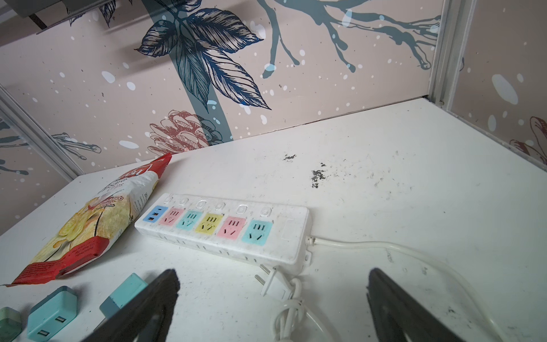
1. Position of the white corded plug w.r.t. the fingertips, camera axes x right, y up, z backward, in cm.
(0.4, -6.5, -10.9)
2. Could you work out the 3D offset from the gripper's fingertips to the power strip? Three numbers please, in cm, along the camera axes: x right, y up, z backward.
(-6.6, -3.0, -17.9)
